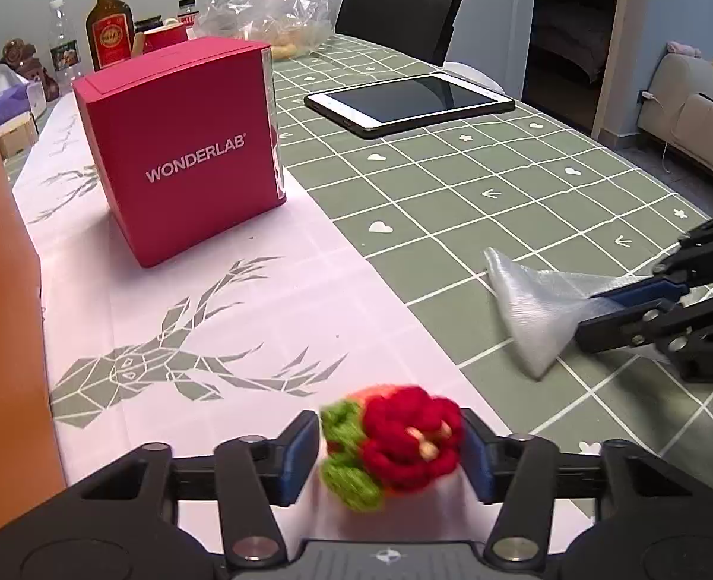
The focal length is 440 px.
Prompt: Order the spot at pixel [465, 399] and the spot at pixel [395, 68] by distance to the camera: which is closest?
Response: spot at pixel [465, 399]

Prompt: I want to know how far the spot at pixel [602, 41] is from the spot at pixel [395, 68]. (Unit: centimeters) Just the number.
Response: 308.6

Prompt: Depth to the spot at pixel [446, 148], please. (Unit: centimeters) Just the number.
Response: 38.6

Prompt: Camera distance of the spot at pixel [140, 237] in centimeters? Just the number.
Response: 25.8

Prompt: Say the depth of the spot at pixel [246, 353]. (Unit: centimeters) Just the number.
Response: 21.6

Prompt: How far is the spot at pixel [367, 481] from where the picture was taken in centimeters? Just the number.
Response: 12.9

